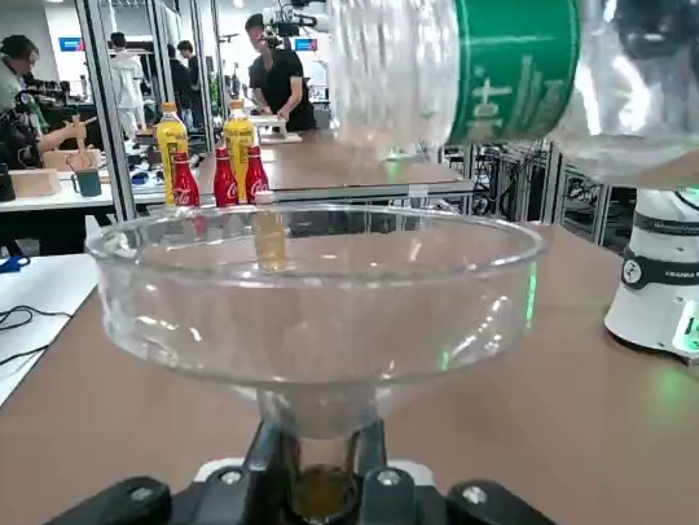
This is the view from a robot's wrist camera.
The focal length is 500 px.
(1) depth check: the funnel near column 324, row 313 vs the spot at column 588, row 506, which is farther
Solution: The spot at column 588, row 506 is deeper.
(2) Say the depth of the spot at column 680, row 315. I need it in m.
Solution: Approximately 0.732m.
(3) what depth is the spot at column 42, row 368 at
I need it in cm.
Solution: Roughly 77.9cm.
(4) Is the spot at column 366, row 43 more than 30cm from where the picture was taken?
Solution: no
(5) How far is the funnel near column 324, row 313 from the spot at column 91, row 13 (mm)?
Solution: Around 1373mm, point to point.
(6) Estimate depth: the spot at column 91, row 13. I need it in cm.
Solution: About 118.4cm from the camera.
